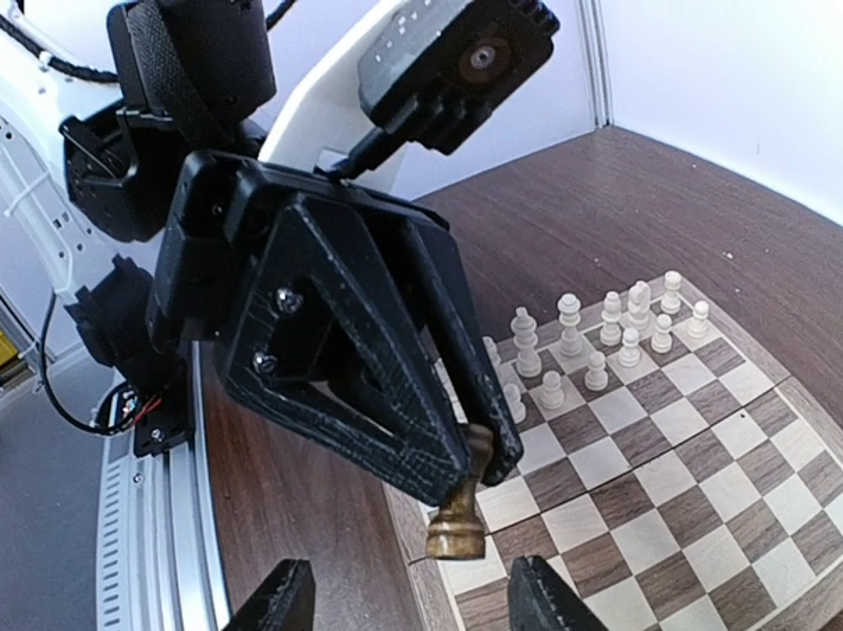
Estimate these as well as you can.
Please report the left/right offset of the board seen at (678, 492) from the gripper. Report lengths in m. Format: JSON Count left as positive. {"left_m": -0.155}
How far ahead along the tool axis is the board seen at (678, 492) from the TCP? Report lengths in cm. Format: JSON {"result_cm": 11.0}
